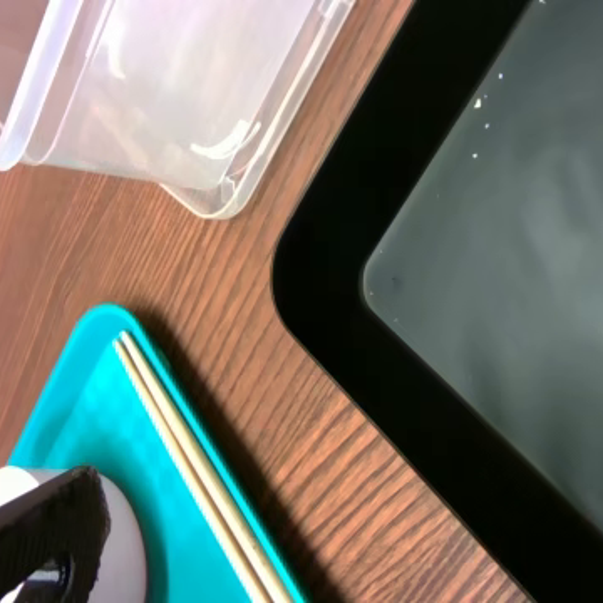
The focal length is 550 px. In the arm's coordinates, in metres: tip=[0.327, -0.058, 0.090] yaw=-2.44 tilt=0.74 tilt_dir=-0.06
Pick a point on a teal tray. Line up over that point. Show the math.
Teal tray: at (89, 427)
Spot straight below the gripper: (533, 420)
Error right in the image ≈ -0.272 m
Error up in the image ≈ -0.032 m
Image right, in the arm's axes = (cos(yaw), sin(yaw)) = (cos(-2.44), sin(-2.44)) = (-0.764, -0.645)
Image up, in the arm's axes = (-sin(yaw), cos(yaw)) = (0.645, -0.764)
Move = error right * image right + error up * image up = -0.272 * (-0.764, -0.645) + (-0.032) * (0.645, -0.764) = (0.187, 0.200) m
New position = tip + move = (0.327, -0.058) + (0.187, 0.200) = (0.514, 0.142) m
Distance to move = sqrt(0.187^2 + 0.200^2) = 0.274 m
Lined up to begin with (within 0.02 m)? 0.274 >= 0.02, so no
